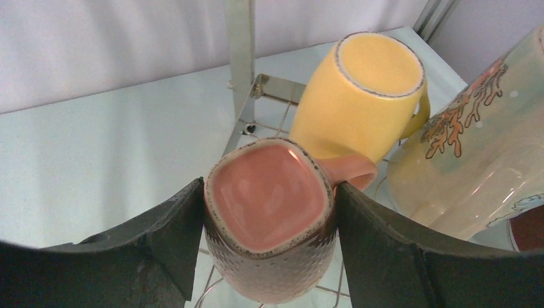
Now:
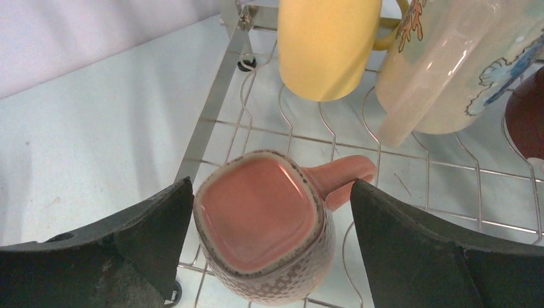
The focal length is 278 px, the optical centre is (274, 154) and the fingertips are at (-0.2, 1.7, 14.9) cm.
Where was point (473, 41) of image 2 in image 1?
[526, 179]
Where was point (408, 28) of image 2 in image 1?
[442, 140]
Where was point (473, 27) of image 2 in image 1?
[531, 168]
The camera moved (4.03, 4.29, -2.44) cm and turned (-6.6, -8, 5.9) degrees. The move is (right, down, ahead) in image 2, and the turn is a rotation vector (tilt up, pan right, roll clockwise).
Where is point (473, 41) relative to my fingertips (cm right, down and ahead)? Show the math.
In image 1: (526, 179)
Lens distortion: small
Corrected for the turn = (526, 179) rotated by (6.6, 8, -5.9) degrees = (608, 116)
Disparity in x = 608 - 473 = 135 px
Pixels from centre = 608 - 274 = 334 px
Depth = (focal length * move right - pixels from centre * move ahead) / disparity = (278 * 4.03 - 334 * (-2.44)) / 135 = (1120.34 - (-814.96)) / 135 = 1935.3 / 135 = 14.3 cm
Right of the camera ≈ 10.4 cm
Down from the camera ≈ -5.9 cm
Offset = (right, down, depth) - fingertips = (10.4, -5.9, 14.3) - (-0.2, 1.7, 14.9) = (10.6, -7.6, -0.6) cm
Between the fingers? no
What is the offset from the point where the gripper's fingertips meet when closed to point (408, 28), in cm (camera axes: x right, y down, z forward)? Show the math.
In image 1: (442, 140)
Lens distortion: small
Corrected for the turn = (442, 140) rotated by (6.6, 8, -5.9) degrees = (499, 83)
Disparity in x = 499 - 408 = 91 px
Pixels from centre = 499 - 274 = 225 px
Depth = (focal length * move right - pixels from centre * move ahead) / disparity = (278 * 4.03 - 225 * (-2.44)) / 91 = (1120.34 - (-549)) / 91 = 1669.34 / 91 = 18.3 cm
Right of the camera = (x - centre x) * depth / focal length = (408 - 274) * 18.3 / 278 = 8.8 cm
Down from the camera = (y - centre y) * depth / focal length = (28 - 154) * 18.3 / 278 = -8.3 cm
Offset = (right, down, depth) - fingertips = (8.8, -8.3, 18.3) - (-0.2, 1.7, 14.9) = (9.0, -10.0, 3.4) cm
Between the fingers? no
